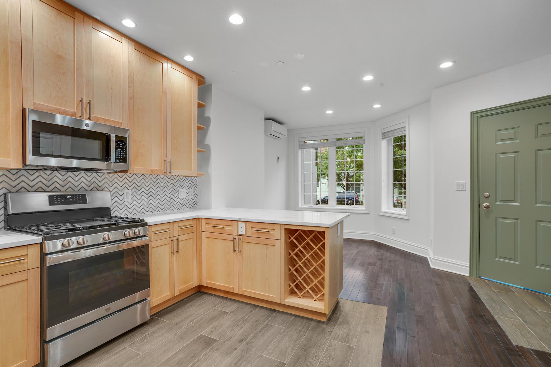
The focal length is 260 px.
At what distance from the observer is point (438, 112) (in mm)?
3855

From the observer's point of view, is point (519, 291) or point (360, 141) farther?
point (360, 141)

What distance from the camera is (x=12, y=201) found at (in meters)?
1.93

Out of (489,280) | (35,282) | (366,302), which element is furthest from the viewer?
(489,280)

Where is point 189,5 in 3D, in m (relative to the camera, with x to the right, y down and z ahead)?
(-0.66, -1.38, 2.04)

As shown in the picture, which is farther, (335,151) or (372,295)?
(335,151)

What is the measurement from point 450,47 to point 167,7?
2.69 meters

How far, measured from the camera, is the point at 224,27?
234 centimetres

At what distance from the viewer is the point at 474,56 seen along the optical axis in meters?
2.88

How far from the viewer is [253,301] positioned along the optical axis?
270 cm

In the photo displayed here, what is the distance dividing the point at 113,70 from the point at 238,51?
119cm

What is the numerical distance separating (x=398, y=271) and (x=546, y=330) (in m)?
1.59

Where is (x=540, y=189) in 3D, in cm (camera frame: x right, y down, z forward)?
(302, 6, 301)

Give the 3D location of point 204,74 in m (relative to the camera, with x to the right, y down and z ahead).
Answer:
(-0.90, -1.37, 3.33)

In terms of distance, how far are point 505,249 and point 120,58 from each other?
4758 millimetres

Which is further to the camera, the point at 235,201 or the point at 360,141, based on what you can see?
the point at 360,141

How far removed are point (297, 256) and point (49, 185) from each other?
227 centimetres

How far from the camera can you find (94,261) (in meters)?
1.90

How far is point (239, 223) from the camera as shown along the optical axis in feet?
8.86

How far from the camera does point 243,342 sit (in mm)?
2057

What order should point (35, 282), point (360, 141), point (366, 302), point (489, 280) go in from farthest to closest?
point (360, 141)
point (489, 280)
point (366, 302)
point (35, 282)

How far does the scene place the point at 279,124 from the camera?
5.77 meters

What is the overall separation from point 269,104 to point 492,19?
9.97 feet
